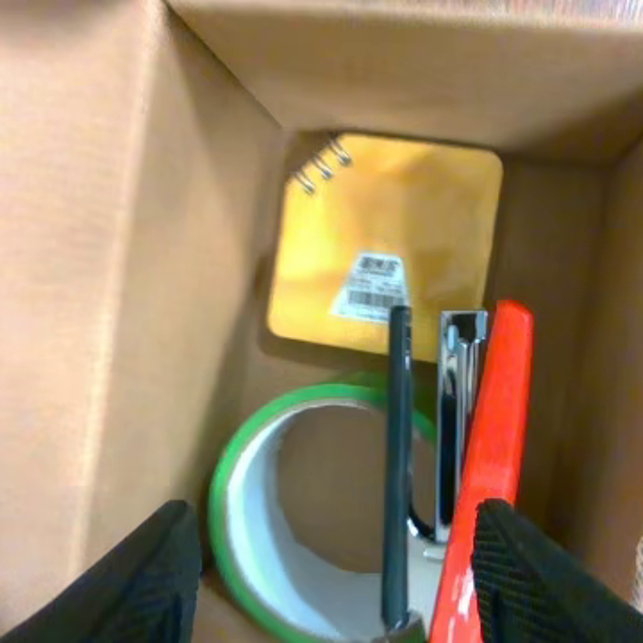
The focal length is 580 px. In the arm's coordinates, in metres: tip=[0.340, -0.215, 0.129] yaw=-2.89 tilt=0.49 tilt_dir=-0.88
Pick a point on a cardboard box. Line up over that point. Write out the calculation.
Cardboard box: at (33, 159)
Where the gripper would land: (397, 437)
Offset right in the picture ≈ -0.089 m
Offset up in the picture ≈ 0.075 m
Picture right, in the arm's axes = (cos(yaw), sin(yaw)) = (cos(-2.89), sin(-2.89)) = (-0.969, -0.249)
Picture up, in the arm's axes = (-sin(yaw), cos(yaw)) = (0.249, -0.969)
Move = offset right × picture right + offset up × picture up = -0.089 × (-0.969, -0.249) + 0.075 × (0.249, -0.969) = (0.105, -0.051) m
Goal = tip + move = (0.340, -0.215) + (0.105, -0.051) = (0.445, -0.266) m
Length of the move = √(0.105² + (-0.051)²) = 0.117 m
Lined up already (within 0.02 m)? 0.117 ≥ 0.02, so no
